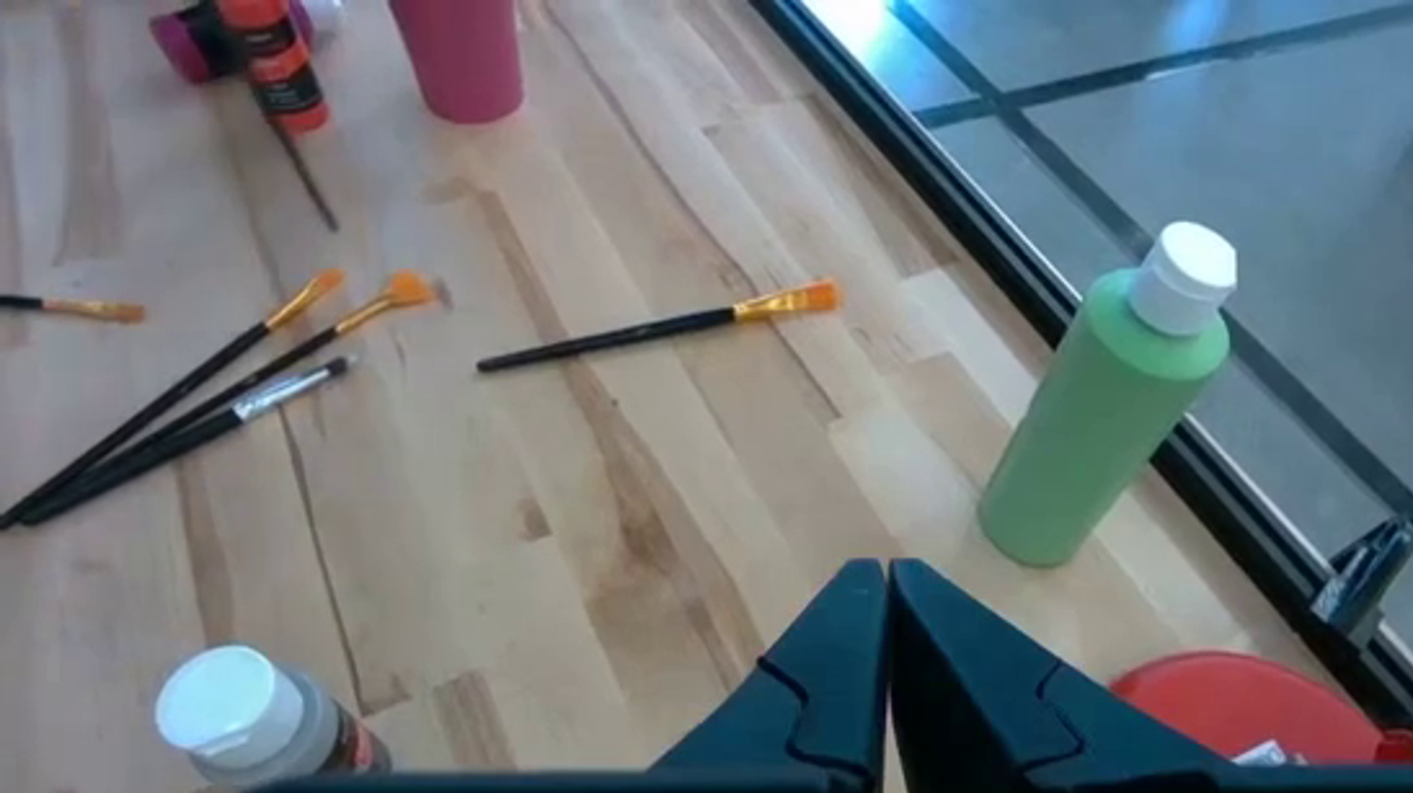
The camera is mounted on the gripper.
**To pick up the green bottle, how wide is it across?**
0.046 m

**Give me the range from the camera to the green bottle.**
0.268 m

